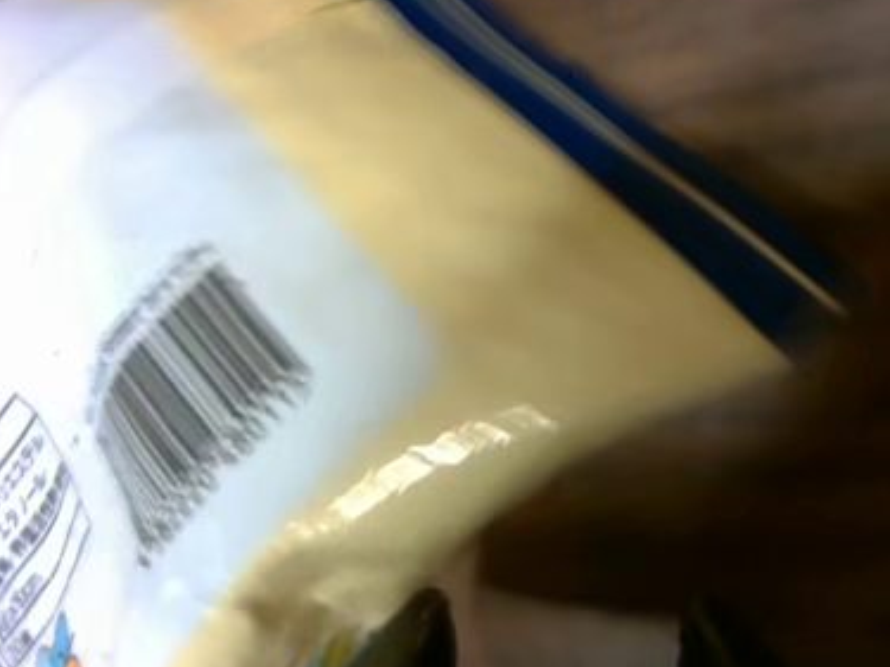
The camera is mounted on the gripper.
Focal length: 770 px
Robot, how far forward along the approach axis is the black barcode at [191, 390] from your fingertips? Use millimeters. Just the number. Answer: 20
left or right for the black barcode at [191, 390] Answer: left
